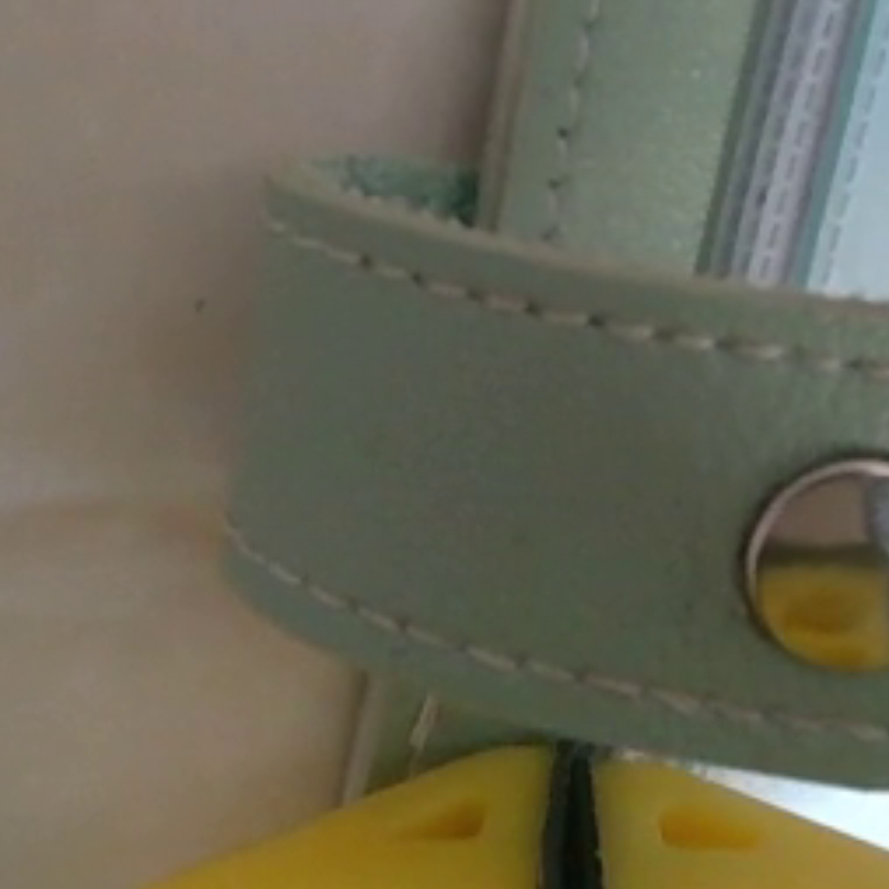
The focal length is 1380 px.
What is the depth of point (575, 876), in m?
0.08
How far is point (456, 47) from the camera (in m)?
0.08
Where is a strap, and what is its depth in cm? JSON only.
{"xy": [512, 463], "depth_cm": 6.2}
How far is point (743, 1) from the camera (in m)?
0.08
